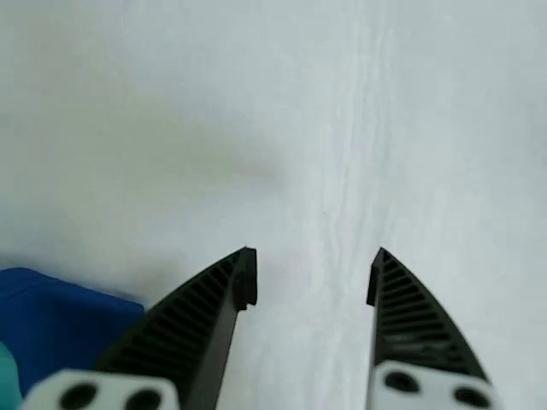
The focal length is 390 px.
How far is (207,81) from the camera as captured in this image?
0.17 m

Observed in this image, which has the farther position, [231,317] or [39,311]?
[39,311]

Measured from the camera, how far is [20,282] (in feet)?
0.61

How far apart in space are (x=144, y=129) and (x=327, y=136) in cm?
8.4

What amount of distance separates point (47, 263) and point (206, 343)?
14.6 cm

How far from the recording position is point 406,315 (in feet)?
0.32

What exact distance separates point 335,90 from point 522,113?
7.7cm

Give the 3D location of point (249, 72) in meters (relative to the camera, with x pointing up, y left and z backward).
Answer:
(0.058, 0.010, -0.168)

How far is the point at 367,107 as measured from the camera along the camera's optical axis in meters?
0.17

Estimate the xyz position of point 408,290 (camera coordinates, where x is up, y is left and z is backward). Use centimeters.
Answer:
(-2.4, -3.7, -10.7)

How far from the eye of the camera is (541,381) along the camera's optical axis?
0.18 meters

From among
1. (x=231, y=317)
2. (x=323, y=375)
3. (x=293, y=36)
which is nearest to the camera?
(x=231, y=317)

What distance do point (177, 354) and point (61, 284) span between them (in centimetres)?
13.8

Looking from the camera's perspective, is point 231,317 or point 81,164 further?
point 81,164

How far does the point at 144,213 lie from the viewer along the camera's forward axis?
0.608ft

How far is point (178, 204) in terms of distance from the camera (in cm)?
18.3

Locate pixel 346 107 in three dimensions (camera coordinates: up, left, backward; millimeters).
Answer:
(42, -31, -166)

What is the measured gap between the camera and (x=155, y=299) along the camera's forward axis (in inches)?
7.60

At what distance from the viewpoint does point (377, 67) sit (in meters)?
0.16

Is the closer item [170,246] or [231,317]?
[231,317]

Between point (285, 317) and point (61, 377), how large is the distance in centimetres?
12.4

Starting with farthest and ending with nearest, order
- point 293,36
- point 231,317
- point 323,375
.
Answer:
point 323,375 > point 293,36 > point 231,317
